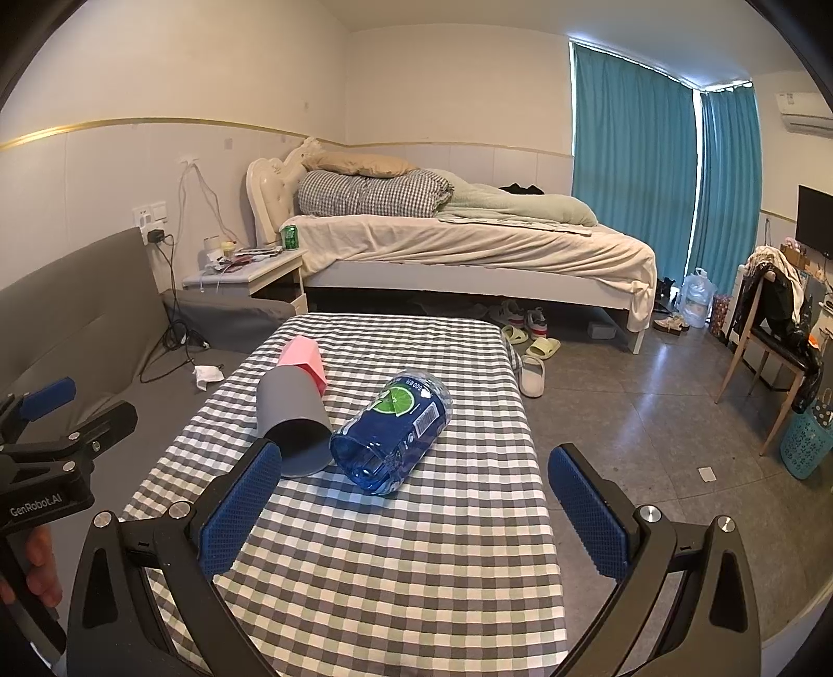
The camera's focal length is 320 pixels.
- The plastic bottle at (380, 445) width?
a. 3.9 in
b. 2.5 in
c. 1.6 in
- b.
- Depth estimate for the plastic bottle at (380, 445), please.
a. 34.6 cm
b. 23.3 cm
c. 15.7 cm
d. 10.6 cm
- b.
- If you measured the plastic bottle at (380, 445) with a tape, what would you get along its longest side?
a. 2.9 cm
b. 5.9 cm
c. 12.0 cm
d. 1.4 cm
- c.
